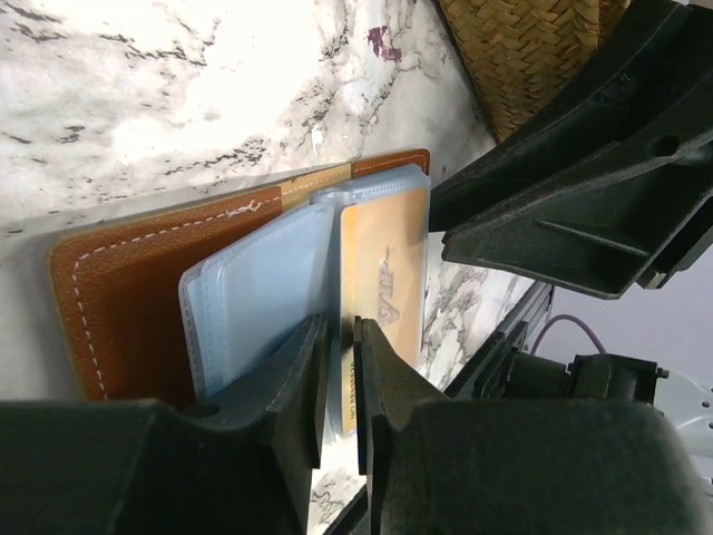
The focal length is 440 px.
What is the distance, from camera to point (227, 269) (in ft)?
0.34

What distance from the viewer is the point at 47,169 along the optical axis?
75 millimetres

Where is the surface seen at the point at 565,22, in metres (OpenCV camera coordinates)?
(0.080, -0.097, 0.168)

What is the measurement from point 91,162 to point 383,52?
0.371 ft

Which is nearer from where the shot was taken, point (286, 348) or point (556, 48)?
point (286, 348)

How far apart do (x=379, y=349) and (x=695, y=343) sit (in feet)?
2.41

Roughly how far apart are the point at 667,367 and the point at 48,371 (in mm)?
804

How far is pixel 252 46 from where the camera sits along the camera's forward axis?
10.7 centimetres

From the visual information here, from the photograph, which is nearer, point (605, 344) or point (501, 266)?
point (501, 266)

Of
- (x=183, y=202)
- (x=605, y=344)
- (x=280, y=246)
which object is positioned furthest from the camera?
(x=605, y=344)

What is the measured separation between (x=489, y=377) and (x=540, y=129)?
30.1 cm

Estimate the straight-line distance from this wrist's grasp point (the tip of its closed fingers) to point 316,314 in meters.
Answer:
0.01

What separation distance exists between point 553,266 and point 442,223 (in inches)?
1.93

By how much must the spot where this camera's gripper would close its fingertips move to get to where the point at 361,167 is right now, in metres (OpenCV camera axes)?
(0.007, -0.057, 0.009)

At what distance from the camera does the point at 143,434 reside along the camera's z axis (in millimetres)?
32

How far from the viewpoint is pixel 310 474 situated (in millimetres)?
108

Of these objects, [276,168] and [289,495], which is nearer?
[289,495]

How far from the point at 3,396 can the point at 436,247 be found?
0.20 metres

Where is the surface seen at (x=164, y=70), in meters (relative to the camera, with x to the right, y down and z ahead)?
(-0.040, -0.042, 0.089)

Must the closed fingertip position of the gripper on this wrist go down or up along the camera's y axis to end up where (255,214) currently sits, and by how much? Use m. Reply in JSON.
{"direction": "up", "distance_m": 0.034}

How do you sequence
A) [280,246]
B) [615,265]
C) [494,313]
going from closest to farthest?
[280,246] < [615,265] < [494,313]

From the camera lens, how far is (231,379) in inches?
4.33

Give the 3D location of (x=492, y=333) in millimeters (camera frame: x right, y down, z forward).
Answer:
(136, 62, 446)

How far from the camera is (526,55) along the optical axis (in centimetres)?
19.0

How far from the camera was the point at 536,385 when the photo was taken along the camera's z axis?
1.485 feet

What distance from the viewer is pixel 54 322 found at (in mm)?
81

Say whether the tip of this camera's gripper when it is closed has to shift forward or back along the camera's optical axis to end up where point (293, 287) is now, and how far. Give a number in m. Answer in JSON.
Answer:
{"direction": "back", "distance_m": 0.020}
